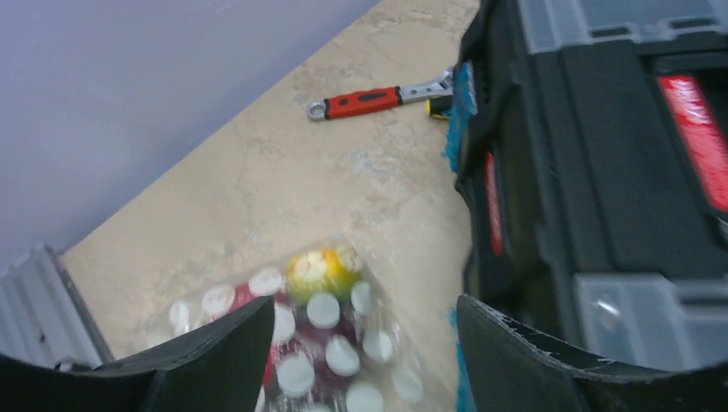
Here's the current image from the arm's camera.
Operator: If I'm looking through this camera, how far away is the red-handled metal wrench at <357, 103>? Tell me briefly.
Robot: Maybe 0.512 m.
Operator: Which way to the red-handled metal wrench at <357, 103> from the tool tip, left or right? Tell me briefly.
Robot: My answer: left.
